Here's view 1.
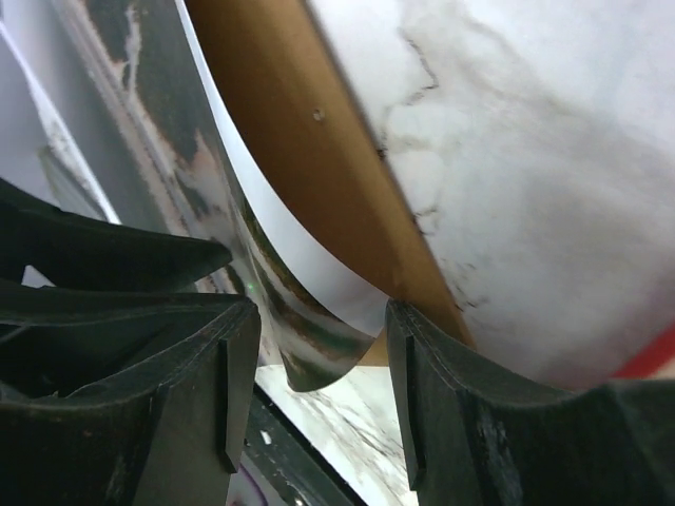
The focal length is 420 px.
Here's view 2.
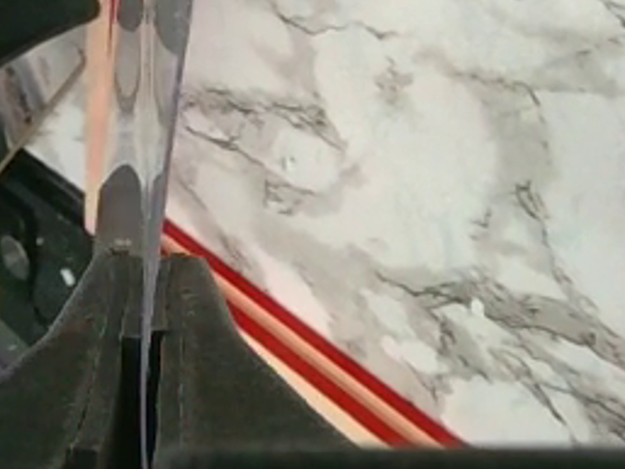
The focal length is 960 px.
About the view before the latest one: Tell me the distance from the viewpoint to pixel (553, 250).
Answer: Around 10.5 cm
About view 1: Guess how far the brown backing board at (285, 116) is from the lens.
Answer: Around 14.6 cm
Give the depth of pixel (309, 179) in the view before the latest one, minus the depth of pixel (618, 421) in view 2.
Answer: -17.9 cm
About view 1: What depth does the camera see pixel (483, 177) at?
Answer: Around 11.0 cm
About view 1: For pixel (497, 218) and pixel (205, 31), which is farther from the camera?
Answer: Pixel (205, 31)
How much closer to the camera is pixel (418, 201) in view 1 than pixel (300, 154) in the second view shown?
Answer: 25.4 cm
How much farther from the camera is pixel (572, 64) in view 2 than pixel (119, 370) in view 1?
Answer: 12.3 cm
